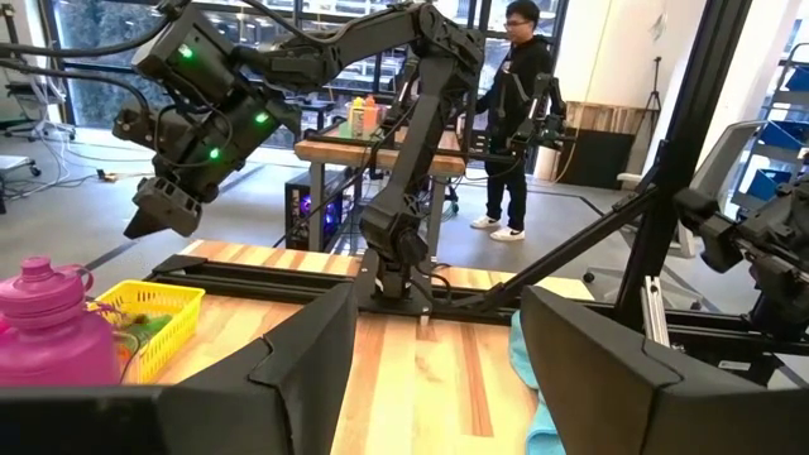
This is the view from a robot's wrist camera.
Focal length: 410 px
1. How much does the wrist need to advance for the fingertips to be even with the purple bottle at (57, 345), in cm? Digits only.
15.2
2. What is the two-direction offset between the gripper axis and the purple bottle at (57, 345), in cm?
left: 26.7 and down: 12.5
